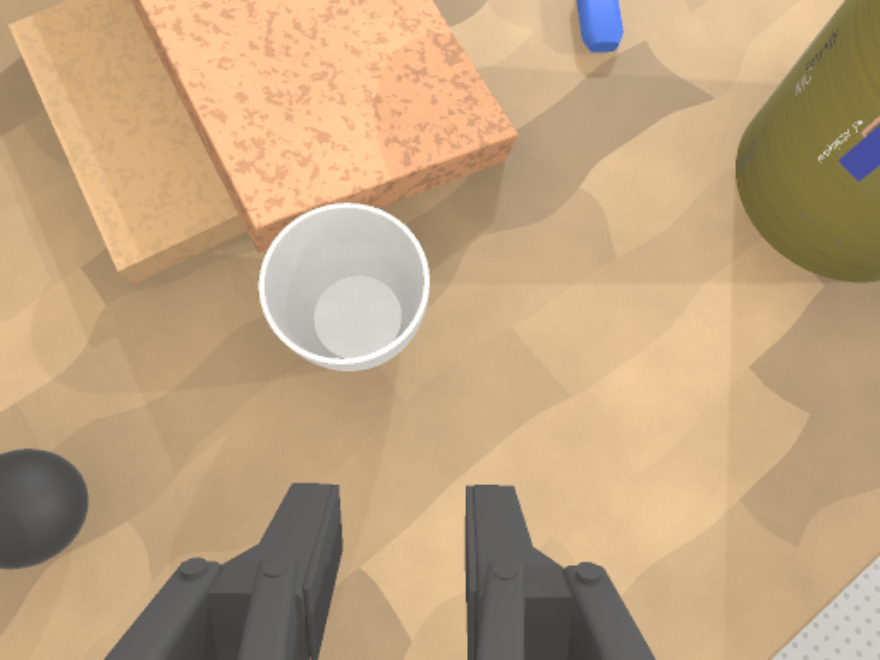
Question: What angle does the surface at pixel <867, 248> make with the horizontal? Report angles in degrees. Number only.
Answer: 89

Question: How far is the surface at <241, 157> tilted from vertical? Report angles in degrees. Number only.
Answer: 78

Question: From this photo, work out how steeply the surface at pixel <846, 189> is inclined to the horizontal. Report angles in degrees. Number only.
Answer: 89

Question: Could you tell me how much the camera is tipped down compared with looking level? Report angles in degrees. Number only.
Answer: 75

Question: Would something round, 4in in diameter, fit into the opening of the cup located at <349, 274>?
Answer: No

